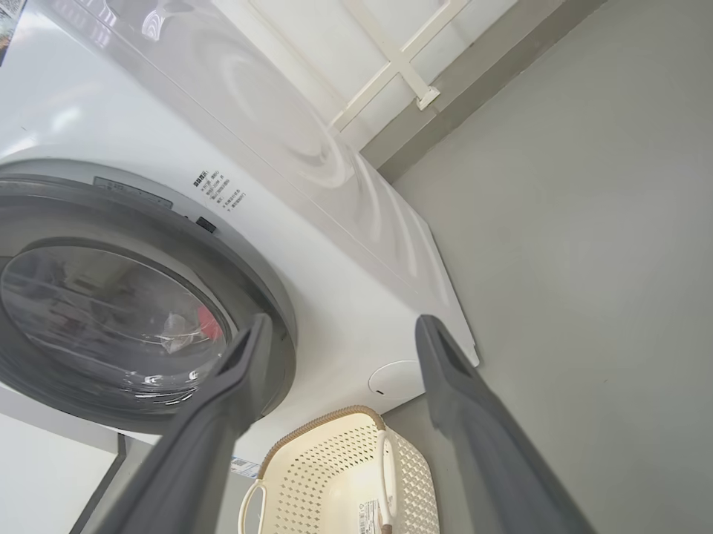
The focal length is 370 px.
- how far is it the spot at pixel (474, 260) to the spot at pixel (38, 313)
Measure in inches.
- 29 inches
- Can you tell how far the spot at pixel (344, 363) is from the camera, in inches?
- 21 inches
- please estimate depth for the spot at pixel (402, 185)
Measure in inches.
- 47 inches
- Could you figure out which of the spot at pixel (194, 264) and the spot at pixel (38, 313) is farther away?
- the spot at pixel (38, 313)
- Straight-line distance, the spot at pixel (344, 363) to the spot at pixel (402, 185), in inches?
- 31 inches
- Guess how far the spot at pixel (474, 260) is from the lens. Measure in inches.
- 30 inches
